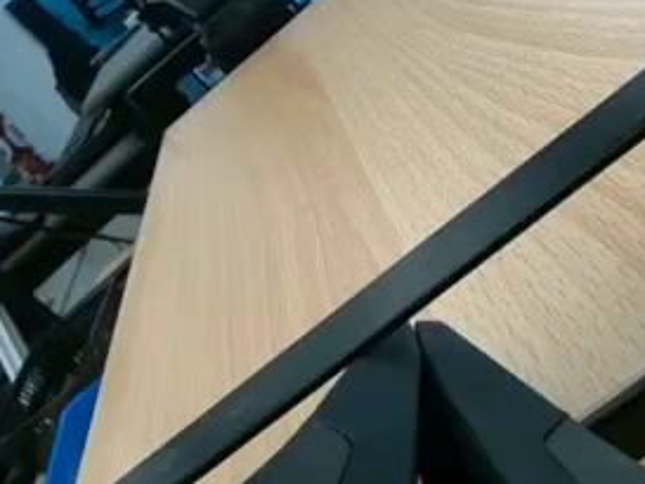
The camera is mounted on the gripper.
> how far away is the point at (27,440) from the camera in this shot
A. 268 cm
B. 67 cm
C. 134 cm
B
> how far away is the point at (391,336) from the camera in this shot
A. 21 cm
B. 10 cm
B
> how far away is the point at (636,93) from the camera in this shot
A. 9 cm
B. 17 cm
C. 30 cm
A
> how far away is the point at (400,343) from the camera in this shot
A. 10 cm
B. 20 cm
A
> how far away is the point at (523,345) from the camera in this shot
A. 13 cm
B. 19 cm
A
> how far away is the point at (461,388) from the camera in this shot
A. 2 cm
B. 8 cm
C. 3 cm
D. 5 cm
B
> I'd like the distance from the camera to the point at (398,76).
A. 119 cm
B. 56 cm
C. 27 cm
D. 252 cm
C
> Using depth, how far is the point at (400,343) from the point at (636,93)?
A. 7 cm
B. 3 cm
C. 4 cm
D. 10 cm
C
